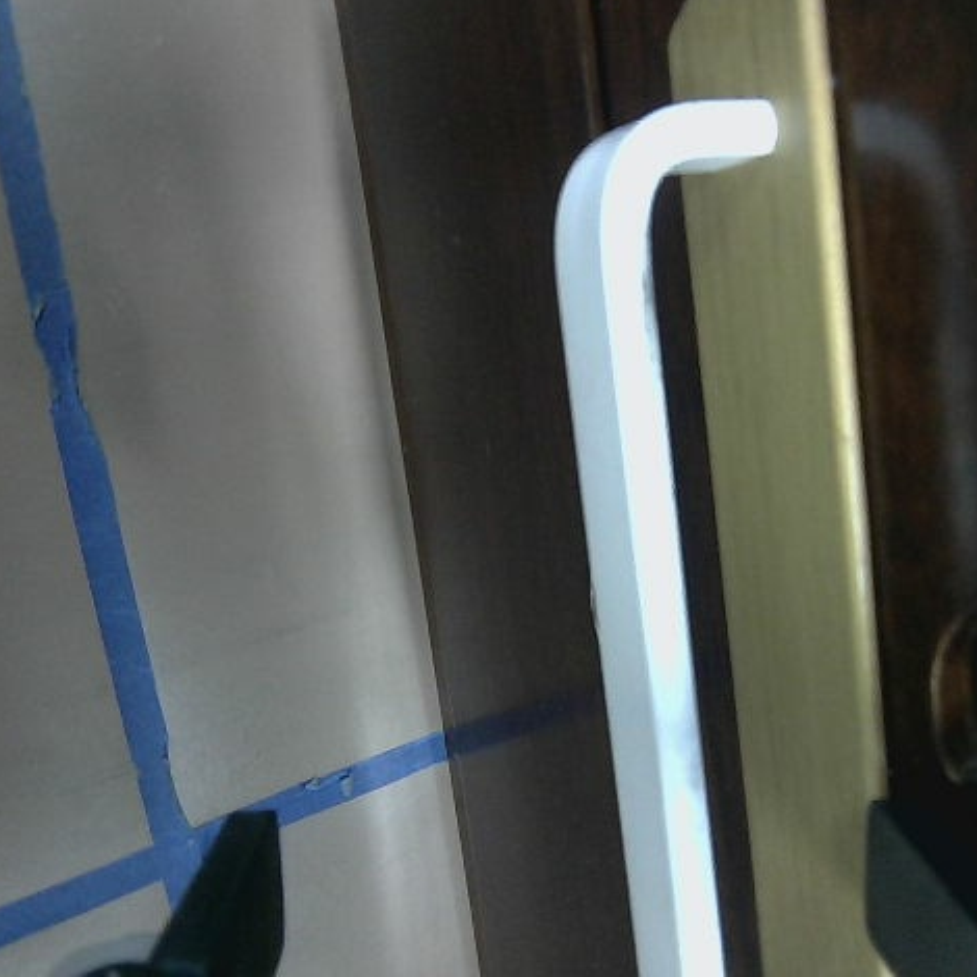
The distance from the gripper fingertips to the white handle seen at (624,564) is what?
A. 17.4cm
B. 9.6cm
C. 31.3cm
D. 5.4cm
D. 5.4cm
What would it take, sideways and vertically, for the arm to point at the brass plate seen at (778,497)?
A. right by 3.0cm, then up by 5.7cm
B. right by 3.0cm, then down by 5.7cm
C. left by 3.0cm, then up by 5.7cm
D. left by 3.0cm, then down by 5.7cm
A. right by 3.0cm, then up by 5.7cm
